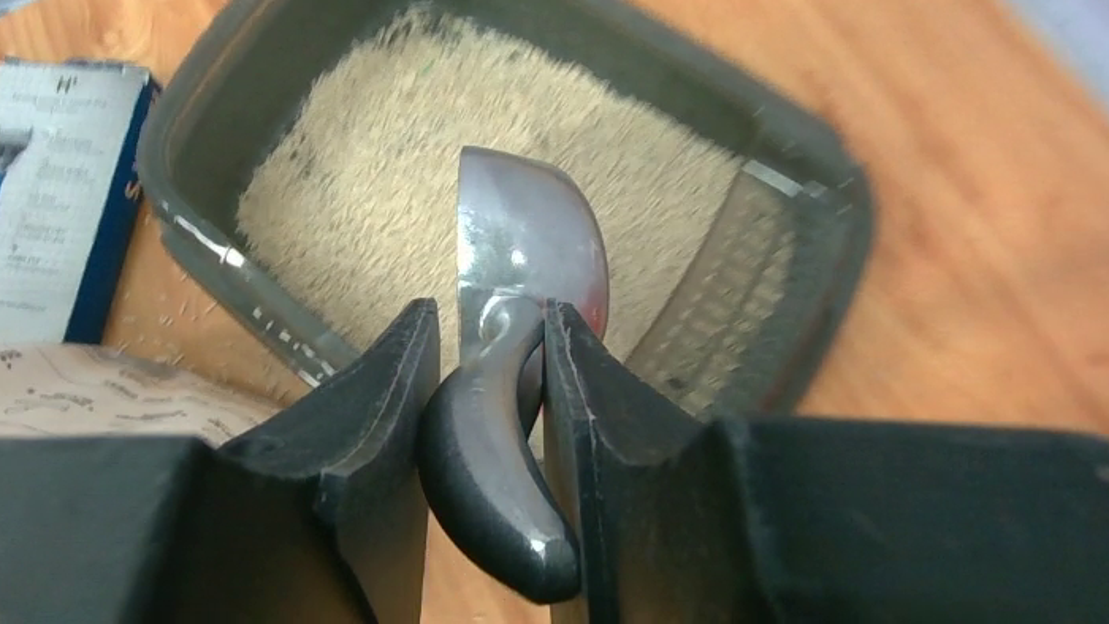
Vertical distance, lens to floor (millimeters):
400
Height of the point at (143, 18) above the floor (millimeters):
0
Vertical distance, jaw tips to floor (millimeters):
254
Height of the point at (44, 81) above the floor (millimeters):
32
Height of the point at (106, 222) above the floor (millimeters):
24
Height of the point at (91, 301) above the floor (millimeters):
18
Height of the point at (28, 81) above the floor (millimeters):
32
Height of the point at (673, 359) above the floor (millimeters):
72
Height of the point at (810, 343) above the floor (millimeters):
71
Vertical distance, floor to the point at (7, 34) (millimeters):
0
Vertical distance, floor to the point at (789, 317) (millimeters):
74
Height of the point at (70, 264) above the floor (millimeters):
32
